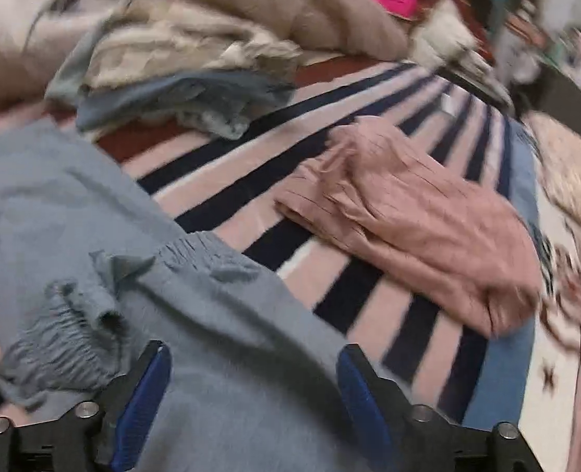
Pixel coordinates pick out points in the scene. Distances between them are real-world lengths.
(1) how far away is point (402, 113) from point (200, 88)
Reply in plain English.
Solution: I get 38.7 centimetres.
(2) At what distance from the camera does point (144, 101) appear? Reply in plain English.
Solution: The depth is 32.0 centimetres.
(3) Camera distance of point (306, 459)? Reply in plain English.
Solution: Depth: 14.3 centimetres.
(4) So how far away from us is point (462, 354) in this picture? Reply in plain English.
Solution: It's 23.4 centimetres away.
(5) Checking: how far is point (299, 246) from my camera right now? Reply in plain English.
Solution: Roughly 27.1 centimetres from the viewpoint.
